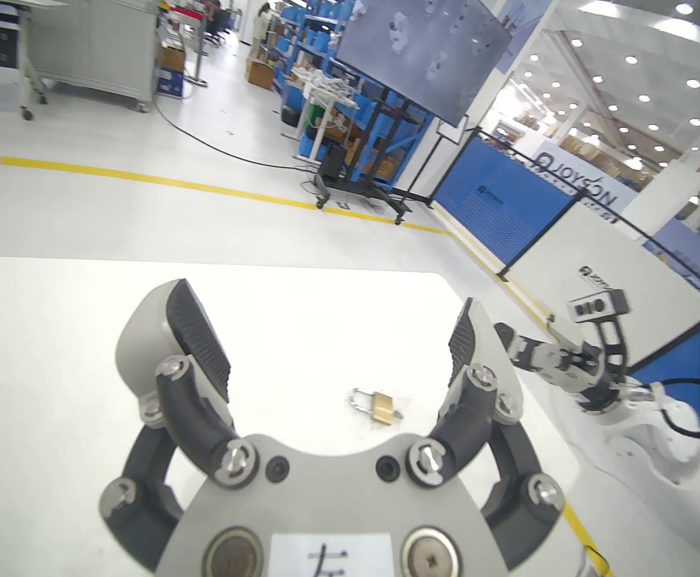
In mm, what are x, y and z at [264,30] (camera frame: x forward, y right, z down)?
(4798, -1485, -5063)

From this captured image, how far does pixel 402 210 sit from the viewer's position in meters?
2.77

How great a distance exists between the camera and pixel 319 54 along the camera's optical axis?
140.22 inches

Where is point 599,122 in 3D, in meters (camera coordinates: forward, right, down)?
(3.945, 4.335, -2.787)

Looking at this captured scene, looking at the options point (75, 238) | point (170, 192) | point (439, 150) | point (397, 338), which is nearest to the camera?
point (397, 338)

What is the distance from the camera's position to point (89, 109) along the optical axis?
73.97 inches

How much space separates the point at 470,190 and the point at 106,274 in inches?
145.19

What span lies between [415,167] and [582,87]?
359.8 centimetres

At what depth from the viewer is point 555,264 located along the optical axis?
2.55 metres

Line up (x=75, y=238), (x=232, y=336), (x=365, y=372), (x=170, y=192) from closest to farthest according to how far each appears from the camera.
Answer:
(x=232, y=336), (x=365, y=372), (x=75, y=238), (x=170, y=192)

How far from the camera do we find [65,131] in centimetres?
158.7

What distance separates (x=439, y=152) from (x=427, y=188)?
0.51m

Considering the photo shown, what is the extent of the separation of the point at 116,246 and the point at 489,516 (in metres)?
1.60

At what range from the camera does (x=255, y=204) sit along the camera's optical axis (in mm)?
1948

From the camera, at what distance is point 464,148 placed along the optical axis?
3.26m

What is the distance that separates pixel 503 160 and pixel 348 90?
1920 millimetres

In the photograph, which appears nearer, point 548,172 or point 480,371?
point 480,371

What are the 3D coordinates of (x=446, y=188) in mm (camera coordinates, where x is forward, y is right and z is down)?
(3501, 1439, -1355)

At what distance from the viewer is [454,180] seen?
3.40m

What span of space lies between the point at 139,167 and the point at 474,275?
303.0 centimetres

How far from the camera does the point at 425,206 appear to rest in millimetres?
3587

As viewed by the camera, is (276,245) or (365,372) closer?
(365,372)

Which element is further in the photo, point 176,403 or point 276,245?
point 276,245
